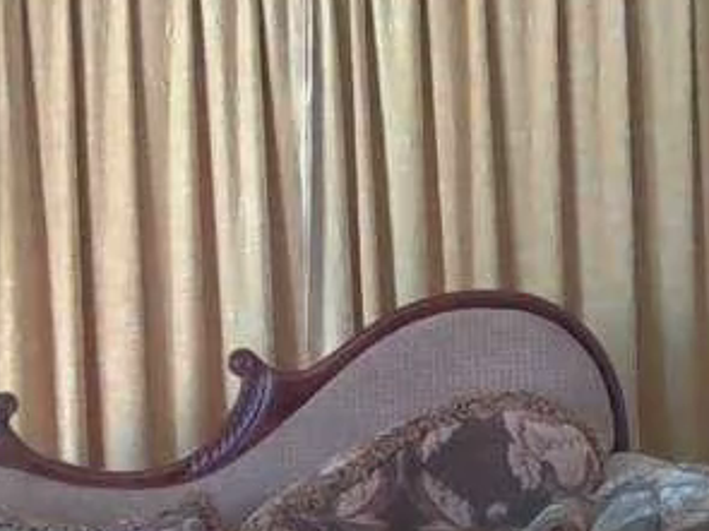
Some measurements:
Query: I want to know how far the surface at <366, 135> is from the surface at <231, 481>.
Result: Best guess: 1098 millimeters.
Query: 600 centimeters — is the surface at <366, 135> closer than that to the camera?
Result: yes
